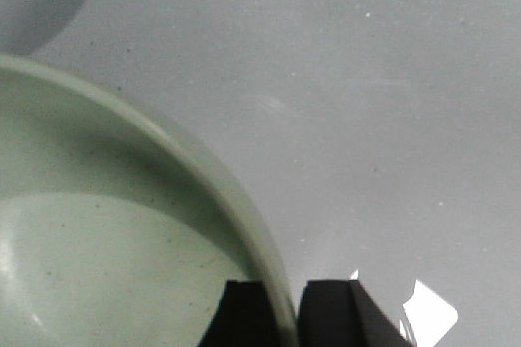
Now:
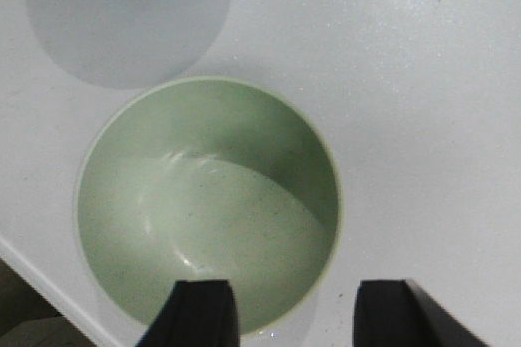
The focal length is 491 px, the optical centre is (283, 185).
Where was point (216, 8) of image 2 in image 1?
out of view
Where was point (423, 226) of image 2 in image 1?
[492, 274]
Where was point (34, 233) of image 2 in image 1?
out of view
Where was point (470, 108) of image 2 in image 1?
out of view
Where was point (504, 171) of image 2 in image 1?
out of view
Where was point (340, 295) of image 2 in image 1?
out of view
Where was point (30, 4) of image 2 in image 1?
out of view
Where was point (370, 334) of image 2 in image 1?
on the gripper
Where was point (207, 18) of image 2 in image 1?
out of view
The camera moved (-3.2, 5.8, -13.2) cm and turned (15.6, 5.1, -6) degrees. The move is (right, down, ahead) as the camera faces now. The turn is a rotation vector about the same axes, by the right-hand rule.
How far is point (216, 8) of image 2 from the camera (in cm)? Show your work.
Same point in image 1: out of view, so can't triangulate
Depth: about 31.6 cm
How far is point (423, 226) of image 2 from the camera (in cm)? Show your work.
Same point in image 1: (492, 274)
Lens distortion: small
Corrected for the turn = (492, 274) rotated by (-15.6, -5.1, 6) degrees = (441, 439)
Disparity in y = 439 - 226 = 213 px
Pixels from centre = 439 - 185 = 254 px
Depth = (focal length * move down - pixels from centre * move ahead) / disparity = (491 * 5.8 - 254 * (-13.2)) / 213 = (2847.8 - (-3352.8)) / 213 = 6200.6 / 213 = 29.1 cm
